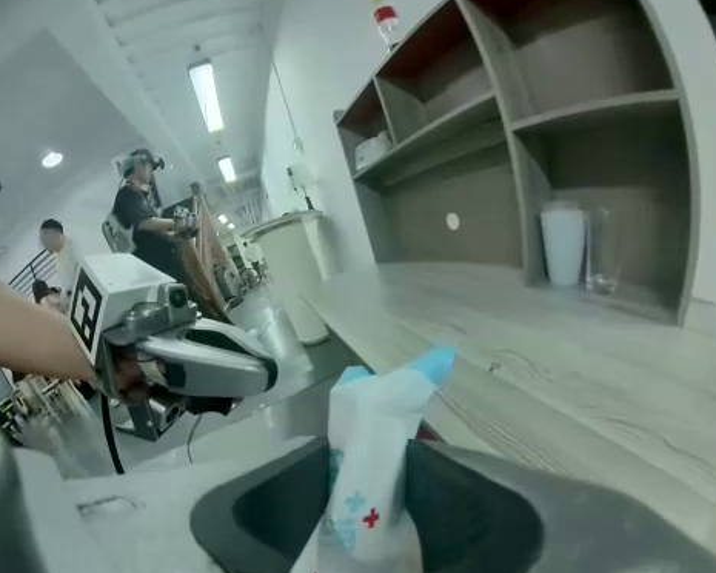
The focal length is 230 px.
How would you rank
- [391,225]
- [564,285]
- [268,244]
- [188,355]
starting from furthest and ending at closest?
[268,244] → [391,225] → [564,285] → [188,355]

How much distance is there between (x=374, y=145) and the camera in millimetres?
715

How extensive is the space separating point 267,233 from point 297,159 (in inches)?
35.48

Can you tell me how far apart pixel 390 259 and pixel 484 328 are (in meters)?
0.649

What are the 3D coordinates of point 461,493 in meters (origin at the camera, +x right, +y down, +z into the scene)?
(0.035, 0.068, 0.055)

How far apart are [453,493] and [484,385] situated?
15.9 cm

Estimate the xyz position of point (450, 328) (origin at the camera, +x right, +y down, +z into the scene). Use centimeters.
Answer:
(13.0, 5.7, 30.7)

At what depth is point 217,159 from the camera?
10.647 ft

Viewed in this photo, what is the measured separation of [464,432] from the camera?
0.150 m

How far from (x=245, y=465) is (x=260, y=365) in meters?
0.089

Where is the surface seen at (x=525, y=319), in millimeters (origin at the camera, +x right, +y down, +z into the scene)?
(226, 38, 269)

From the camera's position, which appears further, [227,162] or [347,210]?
[227,162]

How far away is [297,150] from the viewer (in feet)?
5.477

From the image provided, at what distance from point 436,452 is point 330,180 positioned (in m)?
1.428

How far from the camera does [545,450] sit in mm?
108

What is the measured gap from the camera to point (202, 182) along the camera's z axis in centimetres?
378.0

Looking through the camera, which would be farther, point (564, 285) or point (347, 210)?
point (347, 210)

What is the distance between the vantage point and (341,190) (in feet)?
4.010

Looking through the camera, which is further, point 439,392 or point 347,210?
point 347,210

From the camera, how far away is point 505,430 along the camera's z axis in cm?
13.7

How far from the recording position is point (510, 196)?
0.452 m

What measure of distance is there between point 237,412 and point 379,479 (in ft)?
3.511

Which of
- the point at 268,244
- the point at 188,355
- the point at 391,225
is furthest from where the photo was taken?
the point at 268,244
